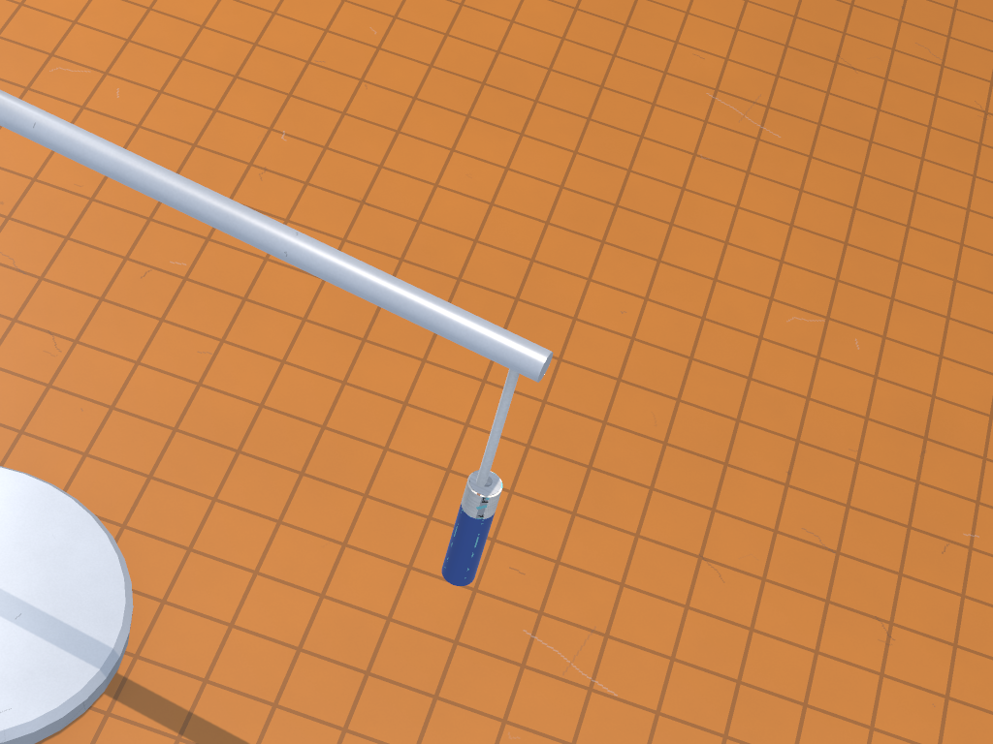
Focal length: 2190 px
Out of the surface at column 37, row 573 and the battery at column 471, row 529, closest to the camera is the battery at column 471, row 529.
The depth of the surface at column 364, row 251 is 987mm.
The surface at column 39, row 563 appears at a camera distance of 820mm.
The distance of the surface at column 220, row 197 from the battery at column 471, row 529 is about 123mm.
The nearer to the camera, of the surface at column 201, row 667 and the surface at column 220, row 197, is the surface at column 220, row 197.
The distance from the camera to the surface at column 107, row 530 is 839mm.
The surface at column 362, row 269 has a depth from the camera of 603mm.
